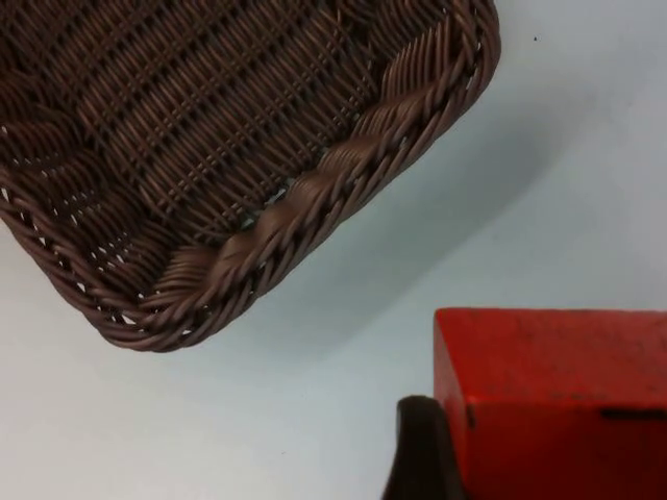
[INFO] the red cube at (x=552, y=401) distance to camera: 86 mm
[INFO] the surface at (x=179, y=257) ↔ the red cube at (x=552, y=401) distance: 206 mm
[INFO] the surface at (x=28, y=398) → the surface at (x=27, y=185) length: 105 mm
[INFO] the surface at (x=27, y=185) distance from viewpoint: 246 mm
